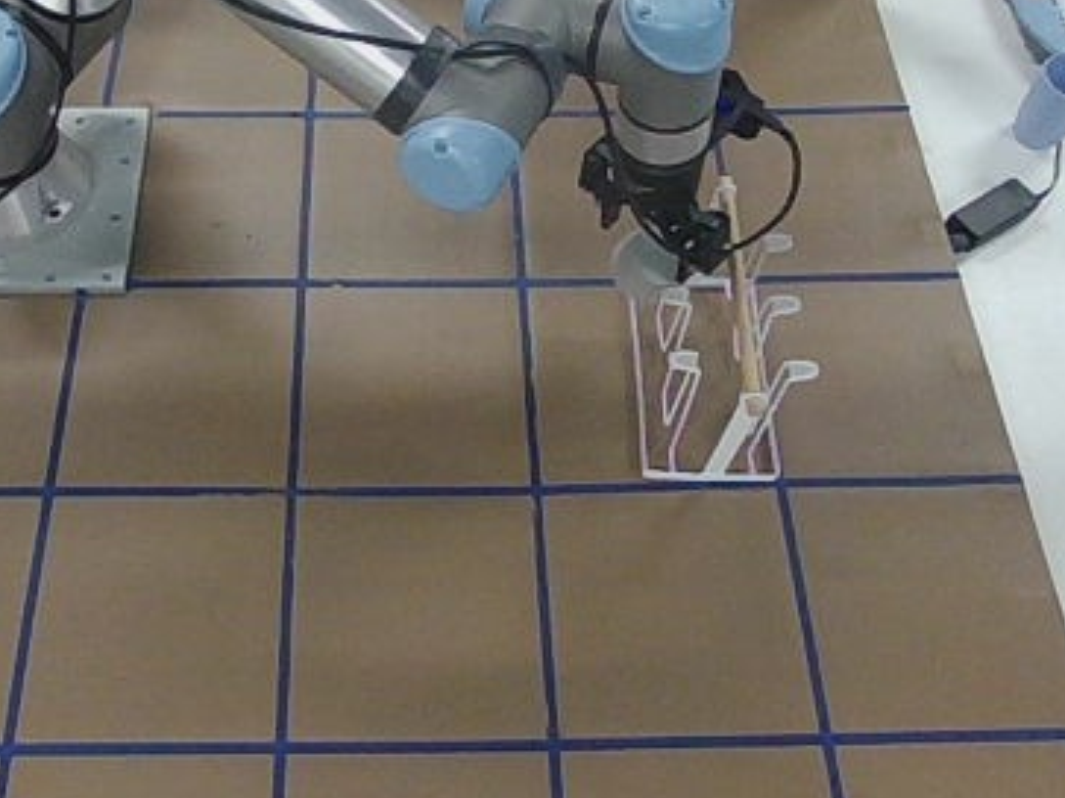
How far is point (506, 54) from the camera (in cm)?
75.7
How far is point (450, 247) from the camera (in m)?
1.205
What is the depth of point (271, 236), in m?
1.212
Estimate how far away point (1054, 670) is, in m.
0.971
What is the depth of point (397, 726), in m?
0.954
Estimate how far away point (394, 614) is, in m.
1.001
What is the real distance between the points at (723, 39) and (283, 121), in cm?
65.3
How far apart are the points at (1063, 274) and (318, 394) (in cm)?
88.6
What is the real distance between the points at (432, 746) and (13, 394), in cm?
55.0
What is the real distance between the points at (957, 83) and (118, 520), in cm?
117.6
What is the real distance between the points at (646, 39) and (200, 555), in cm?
61.8
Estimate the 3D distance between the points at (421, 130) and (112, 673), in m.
0.576
